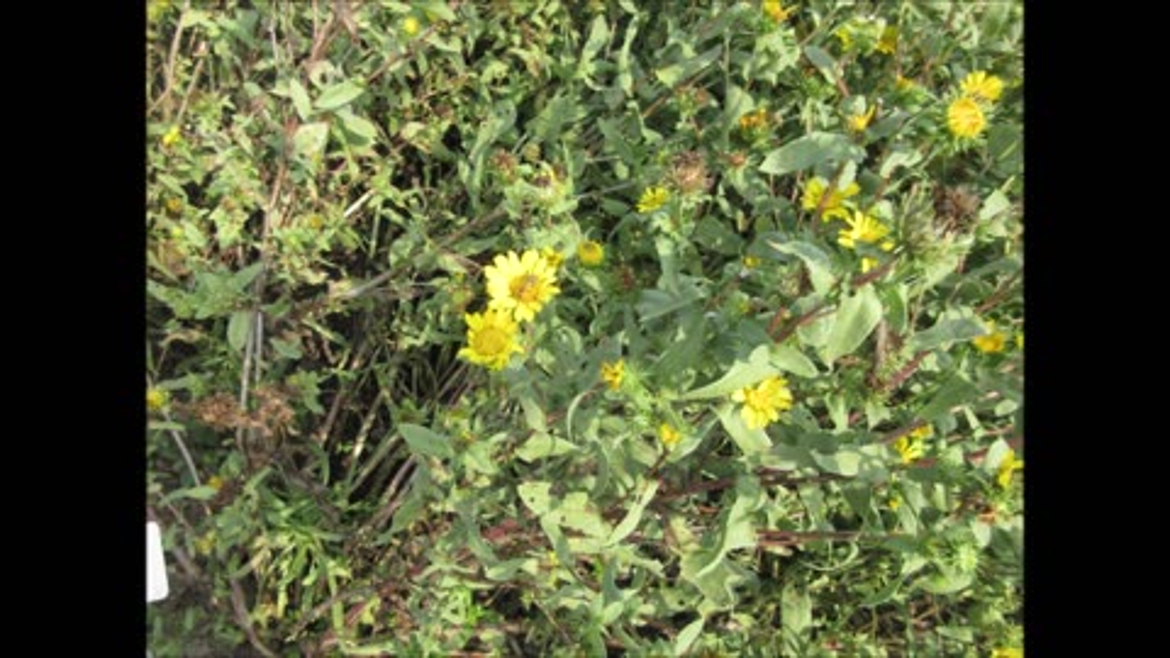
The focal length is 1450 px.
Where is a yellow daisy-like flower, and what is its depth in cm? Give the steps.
Pixel: (520, 283)
Edges: (488, 281), (559, 288)
Size in the image = sqrt((559 - 488)**2 + (288 - 281)**2) = 71 px
Physical size ~ 4.4 cm
Depth = focal length * physical size / size in the image = 1450 * 4.4 / 71 = 89.9 cm
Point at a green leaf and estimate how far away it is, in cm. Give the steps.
Pixel: (812, 152)
Edges: (761, 164), (864, 149)
Size in the image = sqrt((864 - 761)**2 + (164 - 149)**2) = 104 px
Physical size ~ 6.0 cm
Depth = focal length * physical size / size in the image = 1450 * 6.0 / 104 = 83.7 cm
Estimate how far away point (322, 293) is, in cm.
104.4
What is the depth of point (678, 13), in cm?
106.4
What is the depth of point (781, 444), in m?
0.86
